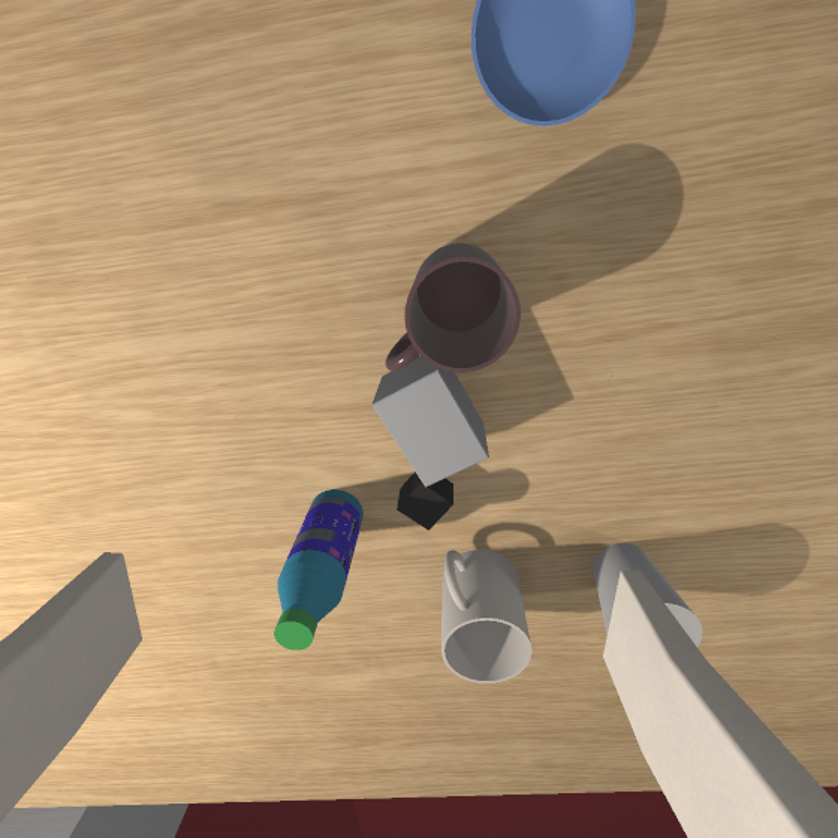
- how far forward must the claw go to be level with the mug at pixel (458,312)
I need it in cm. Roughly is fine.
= 36
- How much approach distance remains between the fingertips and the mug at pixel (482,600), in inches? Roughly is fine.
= 12
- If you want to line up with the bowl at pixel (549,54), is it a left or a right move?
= right
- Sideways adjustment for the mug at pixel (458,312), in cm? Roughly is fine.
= right: 4
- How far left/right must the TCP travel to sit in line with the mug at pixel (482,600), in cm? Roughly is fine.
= right: 6
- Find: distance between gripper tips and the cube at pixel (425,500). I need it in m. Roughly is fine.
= 0.37
